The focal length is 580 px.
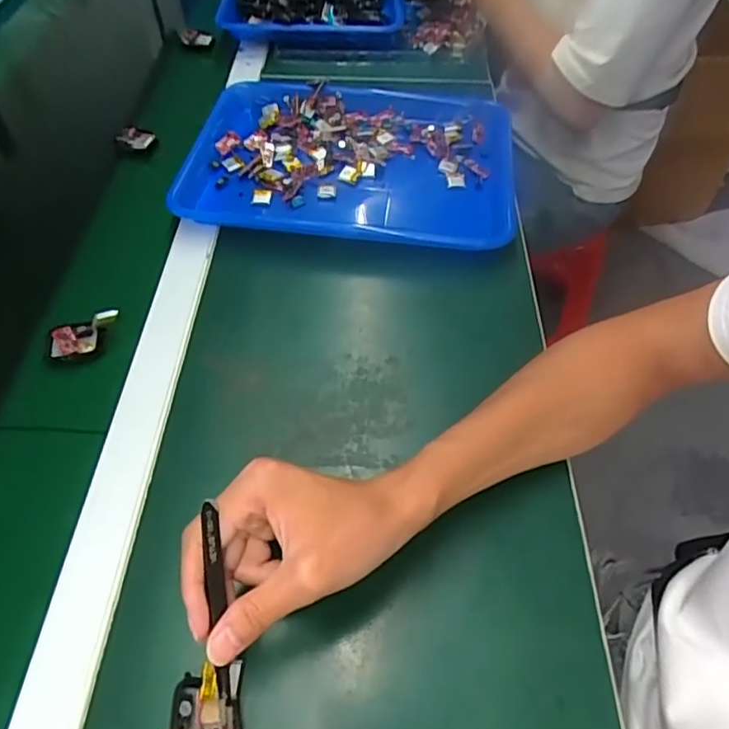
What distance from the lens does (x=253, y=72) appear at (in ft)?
2.57

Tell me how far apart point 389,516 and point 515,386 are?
13.5cm

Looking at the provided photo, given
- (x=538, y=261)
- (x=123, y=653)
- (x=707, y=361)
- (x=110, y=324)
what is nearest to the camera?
(x=123, y=653)

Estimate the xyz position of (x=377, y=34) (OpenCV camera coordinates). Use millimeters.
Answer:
(17, -435, 752)

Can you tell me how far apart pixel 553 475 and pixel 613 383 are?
0.07 m

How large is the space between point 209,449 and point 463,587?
0.650 feet

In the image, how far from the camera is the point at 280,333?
0.49m

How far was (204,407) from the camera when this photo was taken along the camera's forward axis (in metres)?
0.43

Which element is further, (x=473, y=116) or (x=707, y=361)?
(x=473, y=116)

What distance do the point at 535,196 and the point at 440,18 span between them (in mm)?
289

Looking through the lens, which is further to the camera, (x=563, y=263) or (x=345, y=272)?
(x=563, y=263)

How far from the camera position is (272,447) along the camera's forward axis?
42.6 cm

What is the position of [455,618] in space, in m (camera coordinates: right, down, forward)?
(0.056, 0.157, 0.364)

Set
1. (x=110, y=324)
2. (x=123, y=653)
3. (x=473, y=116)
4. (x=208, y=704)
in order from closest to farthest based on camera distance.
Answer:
(x=208, y=704)
(x=123, y=653)
(x=110, y=324)
(x=473, y=116)

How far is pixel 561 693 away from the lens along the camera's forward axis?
337mm

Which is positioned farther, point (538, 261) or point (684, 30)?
point (538, 261)

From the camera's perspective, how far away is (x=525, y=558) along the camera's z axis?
386mm

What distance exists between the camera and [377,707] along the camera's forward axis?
335 millimetres

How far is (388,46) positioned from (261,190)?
1.141 feet

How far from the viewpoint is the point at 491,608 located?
1.210 feet

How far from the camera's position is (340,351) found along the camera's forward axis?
0.48m

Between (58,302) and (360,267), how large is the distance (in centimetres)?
44.6

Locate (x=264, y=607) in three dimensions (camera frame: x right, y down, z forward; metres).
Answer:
(-0.052, 0.125, 0.299)
